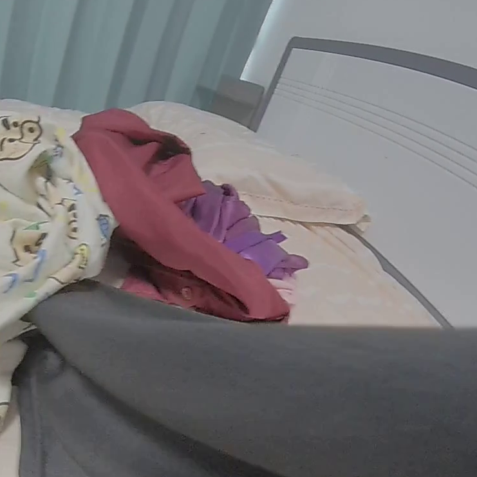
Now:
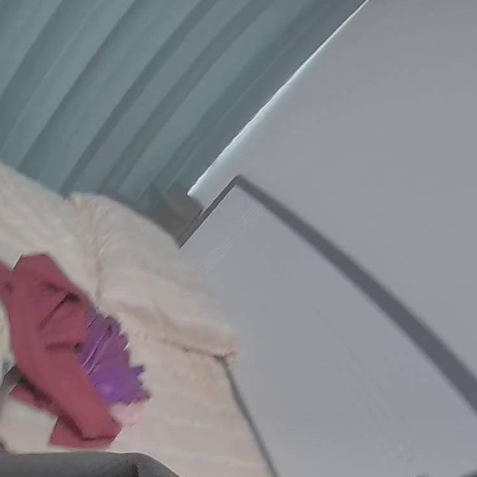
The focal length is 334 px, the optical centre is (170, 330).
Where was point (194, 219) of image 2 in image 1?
[259, 101]
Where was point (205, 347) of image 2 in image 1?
[330, 219]
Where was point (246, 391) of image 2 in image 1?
[396, 256]
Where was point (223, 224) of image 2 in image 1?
[295, 93]
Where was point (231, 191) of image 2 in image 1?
[291, 56]
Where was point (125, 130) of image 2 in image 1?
[149, 35]
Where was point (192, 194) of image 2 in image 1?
[246, 78]
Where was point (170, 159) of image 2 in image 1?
[209, 52]
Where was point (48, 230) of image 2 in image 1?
hidden
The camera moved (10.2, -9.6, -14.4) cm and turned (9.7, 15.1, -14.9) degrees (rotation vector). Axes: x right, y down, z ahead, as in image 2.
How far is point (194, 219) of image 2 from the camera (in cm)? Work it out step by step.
Same point in image 1: (259, 101)
Lens distortion: too large to triangulate
Estimated depth ≈ 137.3 cm
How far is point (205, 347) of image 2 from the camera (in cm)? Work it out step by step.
Same point in image 1: (330, 219)
Lens distortion: too large to triangulate
Estimated depth ≈ 89.8 cm
